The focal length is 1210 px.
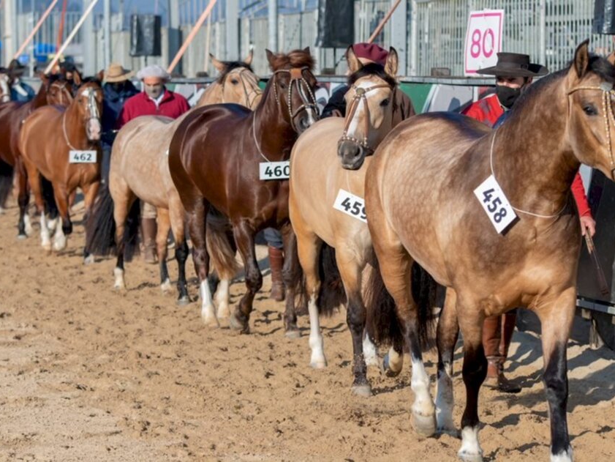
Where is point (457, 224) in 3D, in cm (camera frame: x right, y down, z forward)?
(68, -3, 548)

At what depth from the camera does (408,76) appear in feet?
34.8

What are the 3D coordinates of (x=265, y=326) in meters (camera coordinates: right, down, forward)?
(-0.34, 0.75, 9.56)

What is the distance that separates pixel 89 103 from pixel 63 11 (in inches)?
422

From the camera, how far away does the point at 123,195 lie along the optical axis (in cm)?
1178

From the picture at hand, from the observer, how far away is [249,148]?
9013 mm

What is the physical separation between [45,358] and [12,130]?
7.54m

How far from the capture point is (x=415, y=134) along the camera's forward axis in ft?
21.0

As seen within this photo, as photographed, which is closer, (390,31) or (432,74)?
(432,74)

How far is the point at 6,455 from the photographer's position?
584 centimetres

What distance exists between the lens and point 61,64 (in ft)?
55.7

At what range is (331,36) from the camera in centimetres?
1317

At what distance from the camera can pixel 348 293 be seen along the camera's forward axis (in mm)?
7439

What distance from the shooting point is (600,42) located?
10.2m

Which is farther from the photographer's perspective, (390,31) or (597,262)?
(390,31)

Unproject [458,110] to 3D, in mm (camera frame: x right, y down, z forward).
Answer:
(1159, -924, 9272)

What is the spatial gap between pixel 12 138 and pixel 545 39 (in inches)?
296

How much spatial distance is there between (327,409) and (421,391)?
0.73 meters

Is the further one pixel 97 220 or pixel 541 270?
pixel 97 220

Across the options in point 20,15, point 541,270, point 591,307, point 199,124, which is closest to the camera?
point 541,270

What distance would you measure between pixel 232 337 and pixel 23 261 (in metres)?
4.76

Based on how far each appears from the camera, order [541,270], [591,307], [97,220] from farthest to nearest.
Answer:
[97,220]
[591,307]
[541,270]

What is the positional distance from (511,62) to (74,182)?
7172 mm
